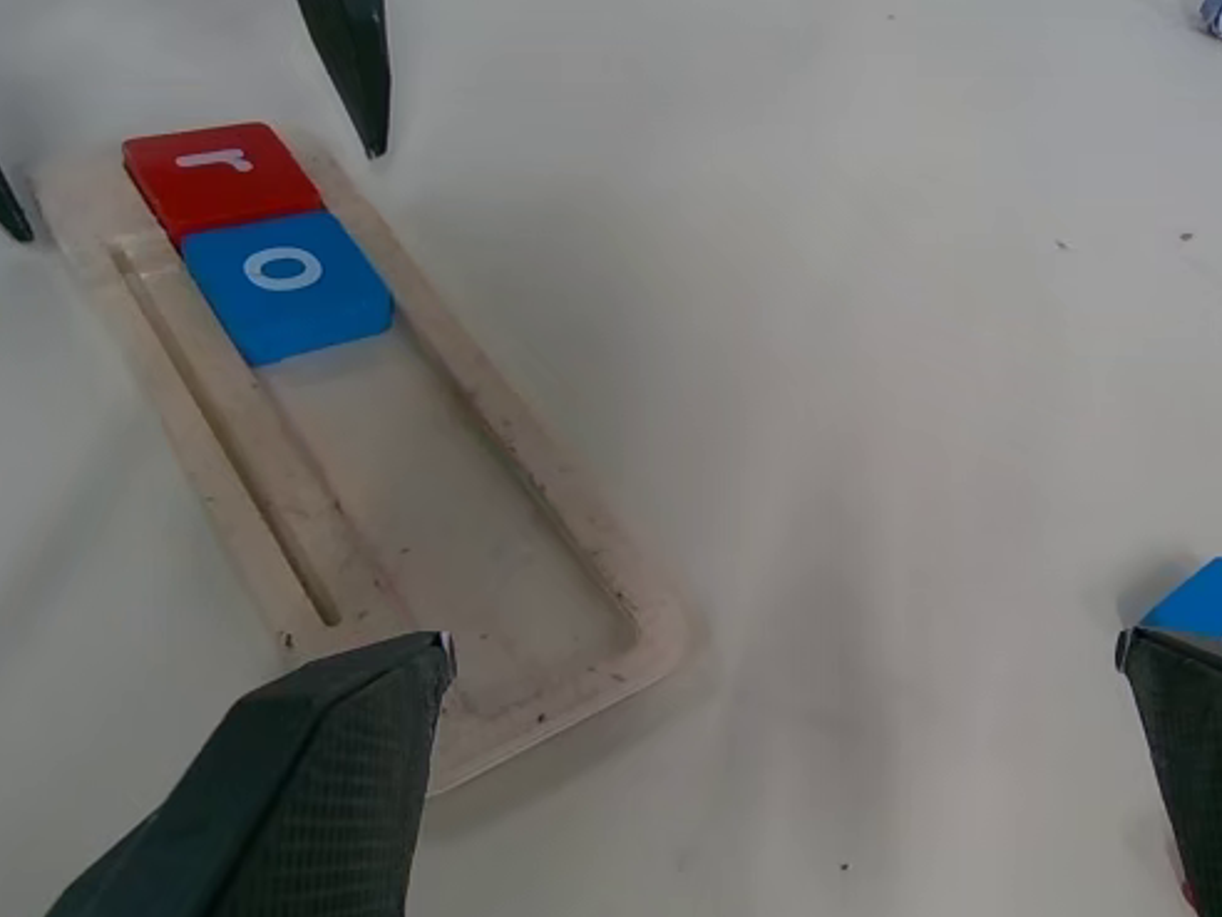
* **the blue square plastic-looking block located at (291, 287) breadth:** 3.1cm
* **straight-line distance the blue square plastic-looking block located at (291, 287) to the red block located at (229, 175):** 3.7cm
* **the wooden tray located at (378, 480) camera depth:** 18.0cm
